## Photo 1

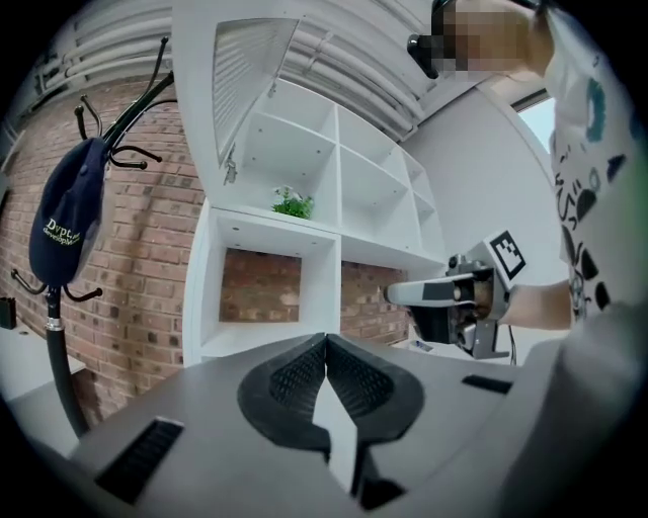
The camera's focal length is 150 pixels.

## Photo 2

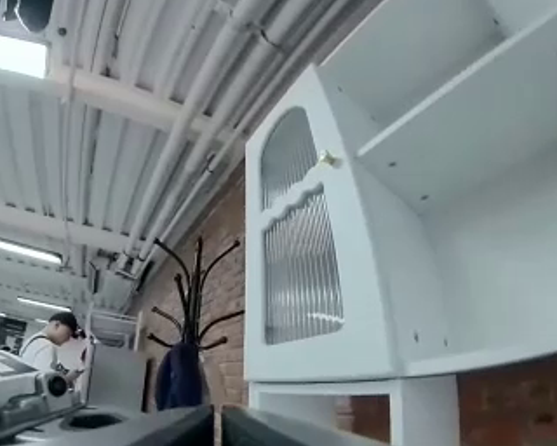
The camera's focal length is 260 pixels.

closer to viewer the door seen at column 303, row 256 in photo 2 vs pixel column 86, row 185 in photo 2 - The door seen at column 303, row 256 in photo 2
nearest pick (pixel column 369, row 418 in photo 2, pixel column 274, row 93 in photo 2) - Pixel column 369, row 418 in photo 2
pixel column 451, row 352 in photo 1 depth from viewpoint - 73.0 cm
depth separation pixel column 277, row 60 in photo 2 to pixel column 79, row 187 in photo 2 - 92.9 cm
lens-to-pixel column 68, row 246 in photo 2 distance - 252.4 cm
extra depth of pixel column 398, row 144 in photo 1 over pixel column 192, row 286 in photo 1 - 117.8 cm
